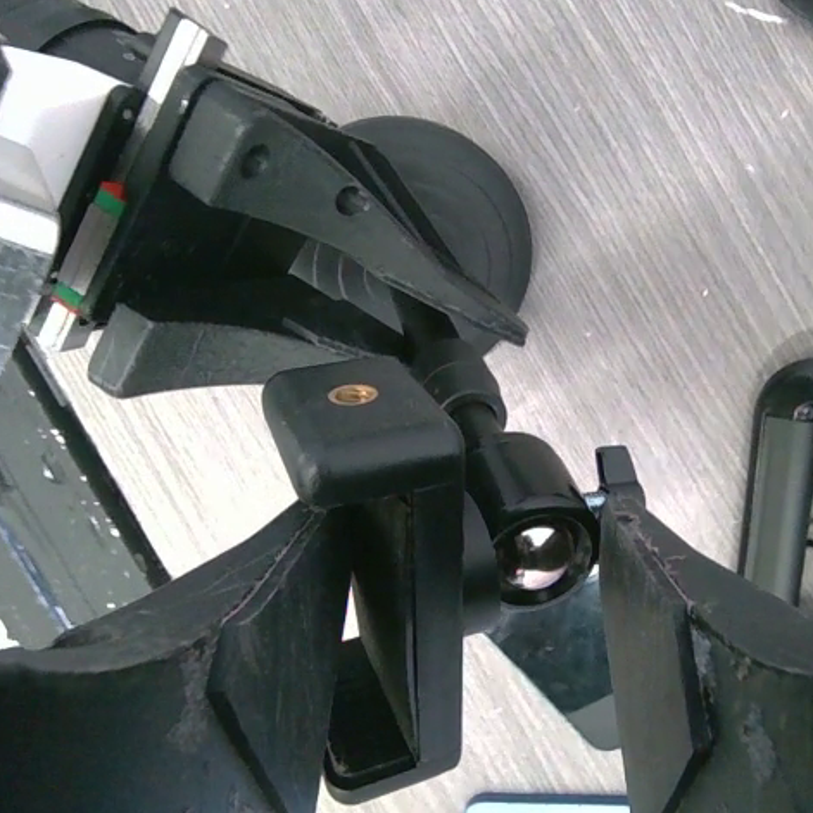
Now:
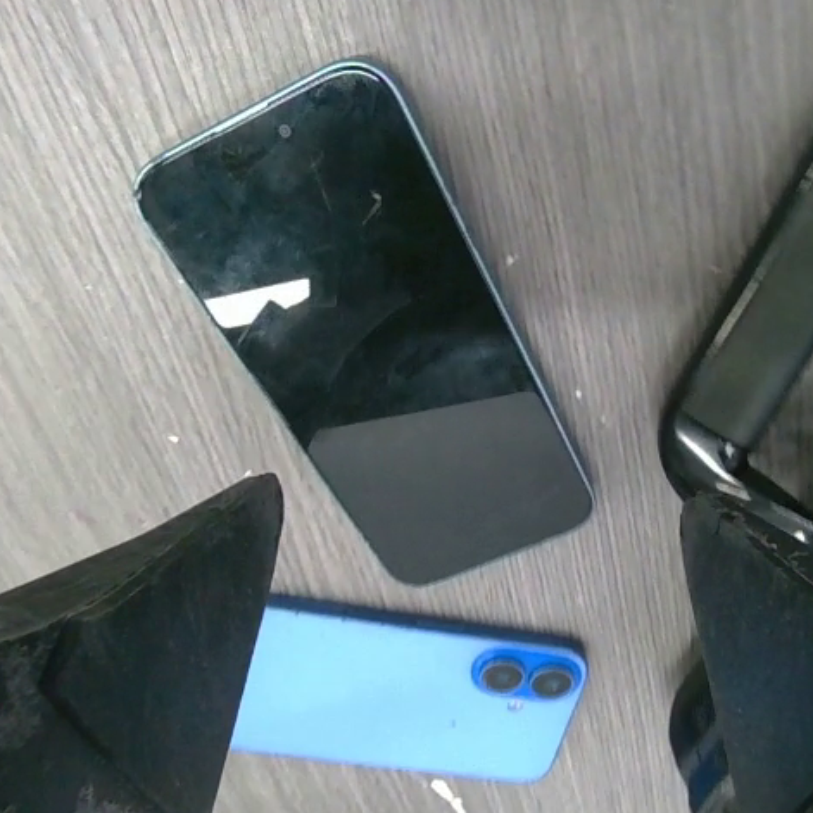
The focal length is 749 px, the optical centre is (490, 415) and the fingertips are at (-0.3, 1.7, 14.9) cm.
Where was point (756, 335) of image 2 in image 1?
[764, 554]
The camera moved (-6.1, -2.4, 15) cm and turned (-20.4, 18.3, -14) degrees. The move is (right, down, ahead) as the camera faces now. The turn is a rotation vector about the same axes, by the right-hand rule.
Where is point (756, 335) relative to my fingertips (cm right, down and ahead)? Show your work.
Match in image 1: (764, 554)
Lens distortion: small
With the camera's turn undone = (764, 554) rotated by (20.4, -18.3, 14) degrees = (505, 314)
Parallax in x = 505 - 756 = -251 px
Pixels from centre = 505 - 490 = 15 px
Depth = (focal length * move right - pixels from centre * move ahead) / parallax = (749 * (-6.1) - 15 * 15) / (-251) = (-4568.9 - 225) / (-251) = -4793.9 / (-251) = 19.1 cm
Right of the camera = (x - centre x) * depth / focal length = (756 - 490) * 19.1 / 749 = 6.8 cm
Down from the camera = (y - centre y) * depth / focal length = (335 - 415) * 19.1 / 749 = -2.0 cm
From the fingertips = (right, down, depth) - fingertips = (6.8, -2.0, 19.1) - (-0.3, 1.7, 14.9) = (7.1, -3.7, 4.2) cm
Would the fingertips close on that exact spot? no
